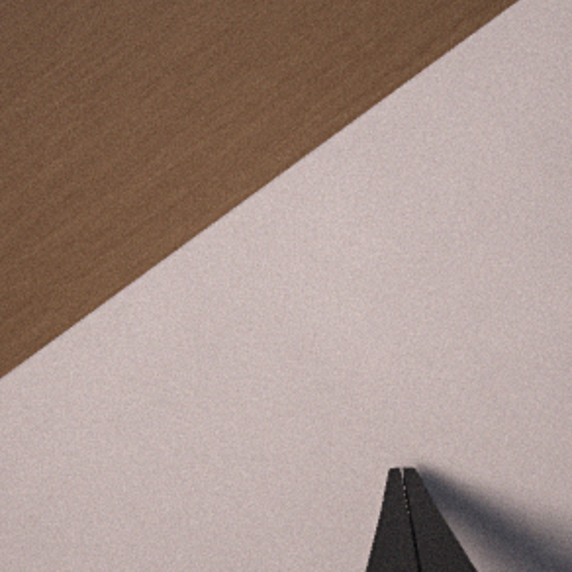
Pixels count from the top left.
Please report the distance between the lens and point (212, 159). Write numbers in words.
One hundred sixteen centimetres.
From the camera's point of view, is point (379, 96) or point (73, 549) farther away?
Point (379, 96).
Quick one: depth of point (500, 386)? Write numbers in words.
Fourteen centimetres.
